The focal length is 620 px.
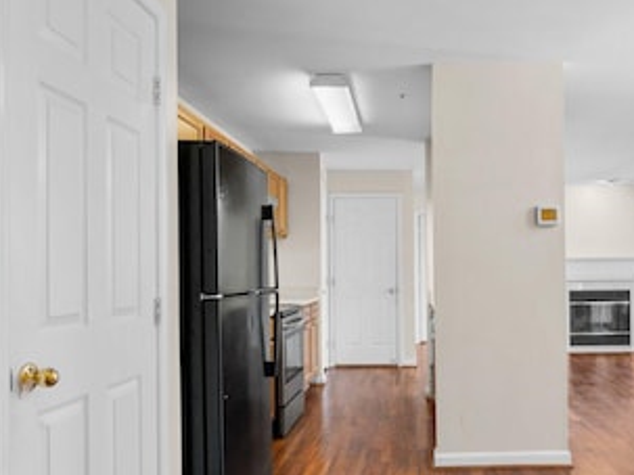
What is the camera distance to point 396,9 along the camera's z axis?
301cm

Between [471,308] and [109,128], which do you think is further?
[471,308]

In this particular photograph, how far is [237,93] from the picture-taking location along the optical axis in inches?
178

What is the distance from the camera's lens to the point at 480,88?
369 cm

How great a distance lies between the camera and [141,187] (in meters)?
2.18

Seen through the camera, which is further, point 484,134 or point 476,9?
point 484,134

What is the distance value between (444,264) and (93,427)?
2317 millimetres

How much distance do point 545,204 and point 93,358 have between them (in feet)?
8.90

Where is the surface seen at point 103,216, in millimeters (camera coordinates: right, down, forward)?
(-609, -58, 1930)

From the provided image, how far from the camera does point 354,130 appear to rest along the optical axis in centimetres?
513

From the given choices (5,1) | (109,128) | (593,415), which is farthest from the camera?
(593,415)

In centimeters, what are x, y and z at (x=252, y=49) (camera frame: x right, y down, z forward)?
(-34, -106, 363)

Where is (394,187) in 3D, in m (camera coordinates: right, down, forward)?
(0.98, -0.61, 7.57)

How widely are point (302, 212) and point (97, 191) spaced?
4761 mm

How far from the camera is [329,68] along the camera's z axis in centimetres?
389

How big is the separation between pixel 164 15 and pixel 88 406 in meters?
1.42

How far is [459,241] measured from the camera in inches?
144

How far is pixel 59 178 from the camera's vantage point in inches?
68.0

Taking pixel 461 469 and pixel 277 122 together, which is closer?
pixel 461 469

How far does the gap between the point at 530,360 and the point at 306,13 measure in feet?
7.57

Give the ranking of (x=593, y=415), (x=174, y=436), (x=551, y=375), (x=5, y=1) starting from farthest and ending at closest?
(x=593, y=415), (x=551, y=375), (x=174, y=436), (x=5, y=1)

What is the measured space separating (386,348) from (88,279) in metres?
5.97

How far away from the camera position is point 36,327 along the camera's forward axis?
160cm
